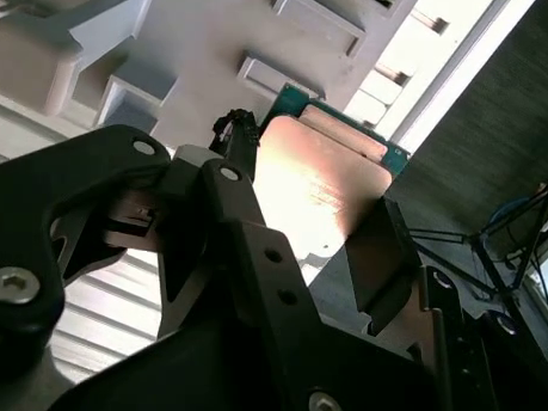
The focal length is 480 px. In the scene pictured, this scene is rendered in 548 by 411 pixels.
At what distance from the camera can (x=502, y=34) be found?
29.8 centimetres

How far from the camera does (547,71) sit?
3.687 feet

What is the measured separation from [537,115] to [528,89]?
0.266 feet

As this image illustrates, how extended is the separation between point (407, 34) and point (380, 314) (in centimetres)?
22.7

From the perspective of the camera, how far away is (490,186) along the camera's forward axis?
1.306m

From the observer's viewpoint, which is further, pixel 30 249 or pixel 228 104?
pixel 228 104

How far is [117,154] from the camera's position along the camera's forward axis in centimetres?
10.3

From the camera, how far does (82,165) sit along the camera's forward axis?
9.4cm

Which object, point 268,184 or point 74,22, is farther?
point 74,22

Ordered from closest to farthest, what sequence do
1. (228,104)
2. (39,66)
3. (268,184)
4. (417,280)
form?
(417,280) < (268,184) < (39,66) < (228,104)

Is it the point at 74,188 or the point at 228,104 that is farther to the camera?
the point at 228,104

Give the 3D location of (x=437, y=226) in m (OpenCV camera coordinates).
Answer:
(0.480, 0.061, 1.381)

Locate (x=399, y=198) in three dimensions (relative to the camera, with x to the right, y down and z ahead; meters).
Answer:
(0.354, -0.018, 1.331)

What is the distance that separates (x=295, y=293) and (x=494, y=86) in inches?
48.52

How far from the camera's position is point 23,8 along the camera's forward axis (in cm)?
27.7

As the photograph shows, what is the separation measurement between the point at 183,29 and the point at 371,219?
204 millimetres

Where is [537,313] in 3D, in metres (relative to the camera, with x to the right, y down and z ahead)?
(0.645, 0.264, 1.139)

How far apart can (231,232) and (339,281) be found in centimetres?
147.8

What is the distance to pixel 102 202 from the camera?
10.1 centimetres

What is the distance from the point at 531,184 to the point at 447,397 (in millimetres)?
1402

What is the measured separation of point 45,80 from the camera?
0.570 feet

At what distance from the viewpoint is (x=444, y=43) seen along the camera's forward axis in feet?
0.995

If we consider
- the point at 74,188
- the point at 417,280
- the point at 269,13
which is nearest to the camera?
the point at 74,188
